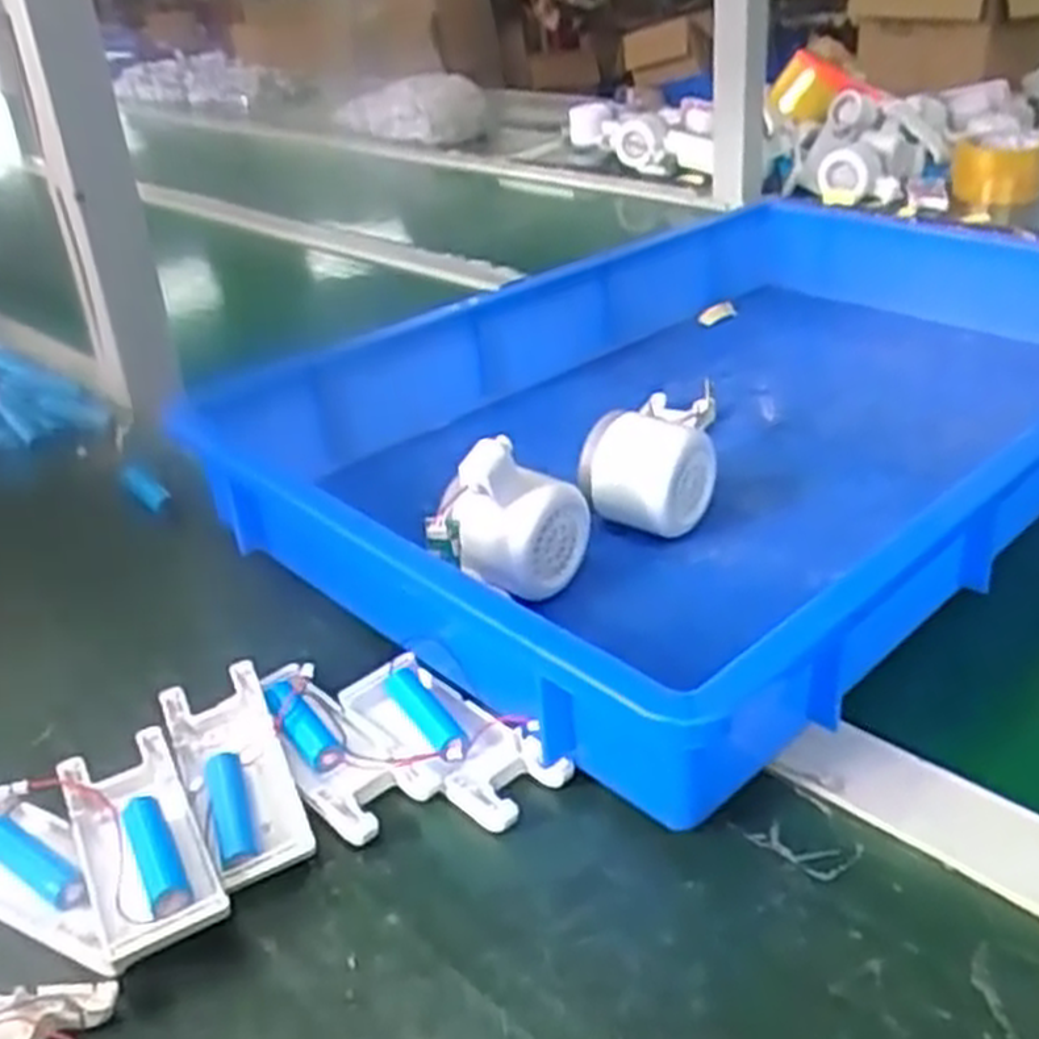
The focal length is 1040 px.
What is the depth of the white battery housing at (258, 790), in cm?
40.8
